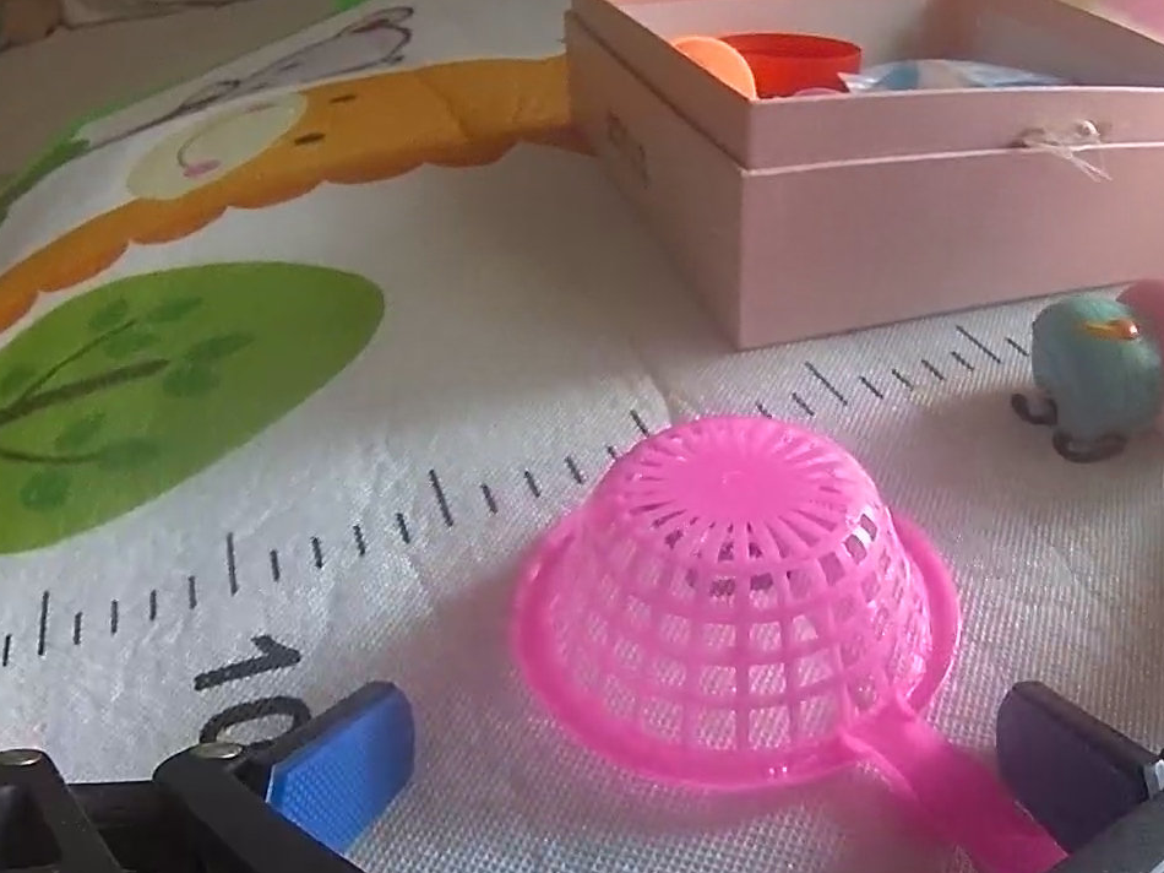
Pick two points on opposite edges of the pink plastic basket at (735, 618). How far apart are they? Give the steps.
Real span ~ 5.2 cm
Edges: (771, 784), (868, 478)
Span in pixels = sqrt((868 - 771)**2 + (784 - 478)**2) = 321 px
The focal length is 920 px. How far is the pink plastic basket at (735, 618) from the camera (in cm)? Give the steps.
Depth = focal length * real span / span in pixels = 920 * 5.2 / 321 = 14.9 cm
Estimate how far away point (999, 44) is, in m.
0.378
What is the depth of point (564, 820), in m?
0.141
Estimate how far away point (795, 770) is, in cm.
14.3
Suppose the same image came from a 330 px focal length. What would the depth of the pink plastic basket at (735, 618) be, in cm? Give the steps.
Depth = focal length * real span / span in pixels = 330 * 5.2 / 321 = 5.3 cm
